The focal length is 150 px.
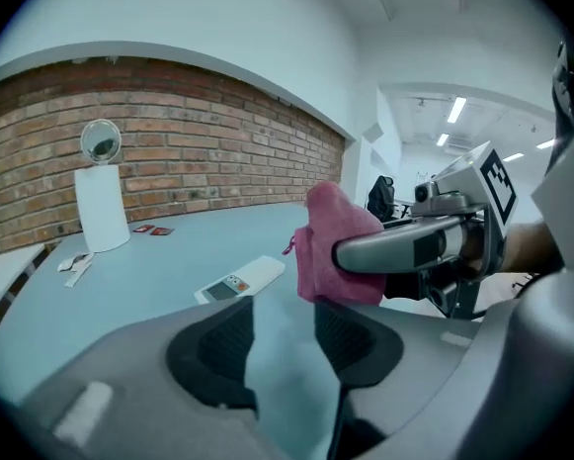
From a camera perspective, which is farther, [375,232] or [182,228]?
[182,228]

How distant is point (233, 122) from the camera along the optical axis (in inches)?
24.08

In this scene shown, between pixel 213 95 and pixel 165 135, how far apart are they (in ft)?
0.954

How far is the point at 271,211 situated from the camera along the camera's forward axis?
75.9cm

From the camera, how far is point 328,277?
11.2 cm

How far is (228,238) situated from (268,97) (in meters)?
0.847

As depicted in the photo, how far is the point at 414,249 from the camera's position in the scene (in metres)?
0.084

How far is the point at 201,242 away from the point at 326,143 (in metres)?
1.317

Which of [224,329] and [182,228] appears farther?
[182,228]

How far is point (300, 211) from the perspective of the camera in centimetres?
81.3

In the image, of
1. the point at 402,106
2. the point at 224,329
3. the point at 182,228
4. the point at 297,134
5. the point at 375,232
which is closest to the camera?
the point at 224,329

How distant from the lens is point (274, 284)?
25.5 centimetres

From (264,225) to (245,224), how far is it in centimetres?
7.0

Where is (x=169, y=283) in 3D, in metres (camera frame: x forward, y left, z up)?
(0.215, 0.205, -0.096)

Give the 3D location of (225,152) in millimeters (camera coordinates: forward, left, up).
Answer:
(641, 298, 374)

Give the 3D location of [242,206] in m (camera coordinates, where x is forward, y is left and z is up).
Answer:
(0.799, 0.246, 0.131)

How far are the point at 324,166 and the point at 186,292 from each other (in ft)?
4.487

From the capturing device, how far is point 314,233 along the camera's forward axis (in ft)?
0.407

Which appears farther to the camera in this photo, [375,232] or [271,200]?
[271,200]

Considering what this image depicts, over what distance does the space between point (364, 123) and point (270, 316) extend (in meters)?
1.822

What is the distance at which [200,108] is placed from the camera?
18.95 inches

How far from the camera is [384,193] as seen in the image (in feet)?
7.044

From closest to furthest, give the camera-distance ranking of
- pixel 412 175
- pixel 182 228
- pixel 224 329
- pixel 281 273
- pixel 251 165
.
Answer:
1. pixel 224 329
2. pixel 281 273
3. pixel 182 228
4. pixel 251 165
5. pixel 412 175
